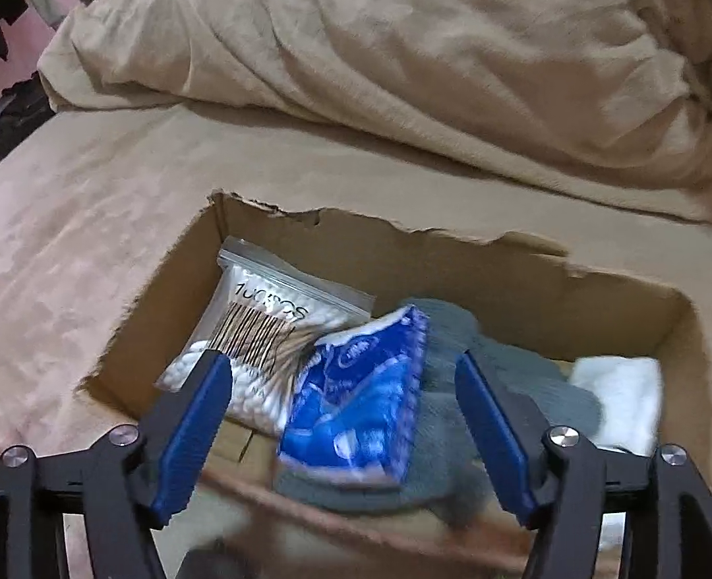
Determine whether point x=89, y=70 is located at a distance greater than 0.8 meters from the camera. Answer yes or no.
no
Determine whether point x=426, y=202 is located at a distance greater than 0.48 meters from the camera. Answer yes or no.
no
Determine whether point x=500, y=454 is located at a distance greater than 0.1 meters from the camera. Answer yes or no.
no
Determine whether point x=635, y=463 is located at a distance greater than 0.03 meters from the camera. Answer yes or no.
yes
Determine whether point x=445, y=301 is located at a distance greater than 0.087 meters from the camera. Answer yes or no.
yes
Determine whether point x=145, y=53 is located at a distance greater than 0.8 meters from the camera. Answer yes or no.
no
